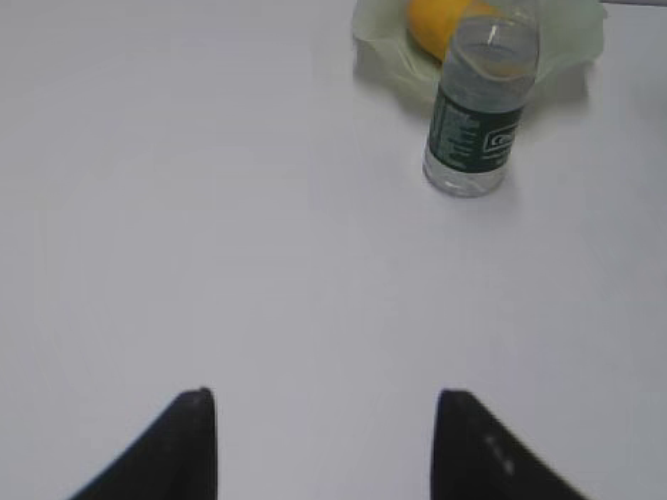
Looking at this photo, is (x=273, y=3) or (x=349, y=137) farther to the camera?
(x=273, y=3)

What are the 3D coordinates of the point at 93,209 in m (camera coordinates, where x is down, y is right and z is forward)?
(-0.028, -0.166, 0.477)

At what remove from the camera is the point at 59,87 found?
566 millimetres

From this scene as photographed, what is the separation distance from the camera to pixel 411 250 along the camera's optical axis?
1.544ft

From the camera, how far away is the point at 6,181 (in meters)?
0.490

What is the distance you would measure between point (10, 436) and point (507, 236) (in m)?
0.331

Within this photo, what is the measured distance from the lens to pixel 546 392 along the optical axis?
0.404 metres

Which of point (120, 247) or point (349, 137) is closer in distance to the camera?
point (120, 247)

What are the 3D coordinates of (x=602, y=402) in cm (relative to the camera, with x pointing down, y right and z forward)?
(8.6, 15.1, 40.2)

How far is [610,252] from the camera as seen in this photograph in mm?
481

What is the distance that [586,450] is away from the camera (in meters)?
0.381

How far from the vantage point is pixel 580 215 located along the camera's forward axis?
50.4cm

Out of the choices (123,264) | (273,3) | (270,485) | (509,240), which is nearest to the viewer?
(270,485)

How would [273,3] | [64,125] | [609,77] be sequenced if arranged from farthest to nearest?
[273,3] → [609,77] → [64,125]

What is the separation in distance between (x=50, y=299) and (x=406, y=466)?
0.234 metres

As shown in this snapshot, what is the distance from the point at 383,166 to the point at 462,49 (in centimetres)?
11.4

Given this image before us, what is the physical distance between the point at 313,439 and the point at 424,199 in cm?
20.5

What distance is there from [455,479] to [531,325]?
0.348 metres

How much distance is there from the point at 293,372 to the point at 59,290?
15.6 cm

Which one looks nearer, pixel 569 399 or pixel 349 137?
pixel 569 399

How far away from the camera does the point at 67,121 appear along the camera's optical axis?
53.8 cm

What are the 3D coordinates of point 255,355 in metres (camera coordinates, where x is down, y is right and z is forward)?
(0.062, -0.046, 0.406)

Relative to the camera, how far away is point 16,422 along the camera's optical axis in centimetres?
36.8
